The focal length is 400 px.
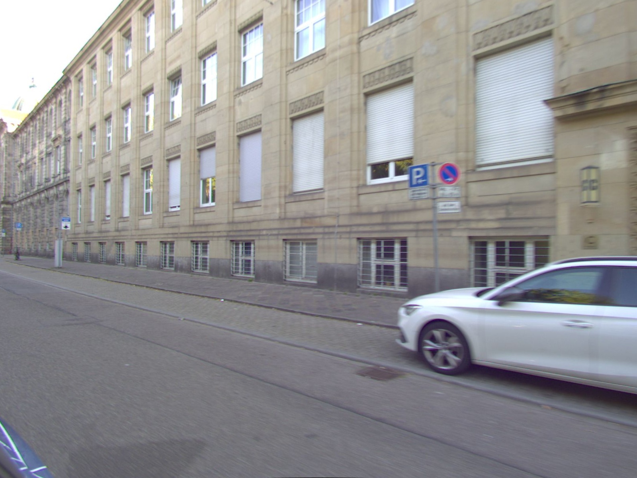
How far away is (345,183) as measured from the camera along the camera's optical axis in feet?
38.7

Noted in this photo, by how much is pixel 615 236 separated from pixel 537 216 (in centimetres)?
138

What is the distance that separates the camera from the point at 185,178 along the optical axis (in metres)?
18.9

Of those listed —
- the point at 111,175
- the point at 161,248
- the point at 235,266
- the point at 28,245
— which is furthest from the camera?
the point at 28,245

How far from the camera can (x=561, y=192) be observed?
7.96 meters

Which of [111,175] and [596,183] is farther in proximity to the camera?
[111,175]

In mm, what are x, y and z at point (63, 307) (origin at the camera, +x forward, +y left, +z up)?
(10024, 6415, -1673)

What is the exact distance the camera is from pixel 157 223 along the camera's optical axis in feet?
69.0

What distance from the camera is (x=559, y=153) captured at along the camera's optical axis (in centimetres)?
777

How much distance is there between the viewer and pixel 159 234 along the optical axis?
20774 mm

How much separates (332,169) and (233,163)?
5.74 meters

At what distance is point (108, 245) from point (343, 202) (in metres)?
20.1

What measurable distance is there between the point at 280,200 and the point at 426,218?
19.1 ft

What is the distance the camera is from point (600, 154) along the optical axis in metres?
7.23

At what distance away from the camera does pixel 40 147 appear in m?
43.0

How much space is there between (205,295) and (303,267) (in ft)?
10.5

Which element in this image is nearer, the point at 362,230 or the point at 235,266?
the point at 362,230

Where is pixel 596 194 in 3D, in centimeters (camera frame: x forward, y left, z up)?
(724, -509, 78)

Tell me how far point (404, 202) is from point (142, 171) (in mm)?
18091

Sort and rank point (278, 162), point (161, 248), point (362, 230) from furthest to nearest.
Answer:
1. point (161, 248)
2. point (278, 162)
3. point (362, 230)

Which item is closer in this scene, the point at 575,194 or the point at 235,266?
the point at 575,194

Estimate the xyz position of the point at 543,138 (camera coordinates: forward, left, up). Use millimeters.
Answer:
(8415, -4793, 2082)

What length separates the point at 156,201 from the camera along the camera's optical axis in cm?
2112
